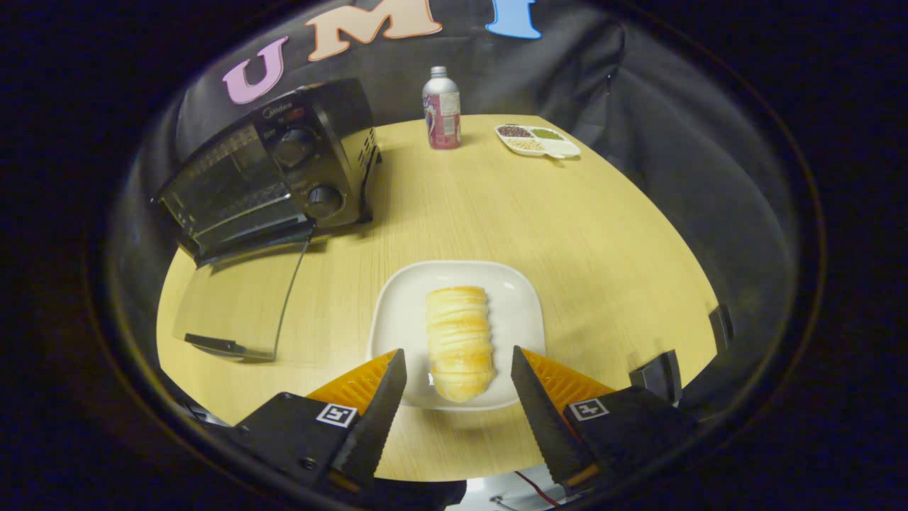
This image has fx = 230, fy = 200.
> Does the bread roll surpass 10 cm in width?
no
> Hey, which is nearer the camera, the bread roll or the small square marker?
small square marker
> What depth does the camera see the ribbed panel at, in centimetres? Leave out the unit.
9.3
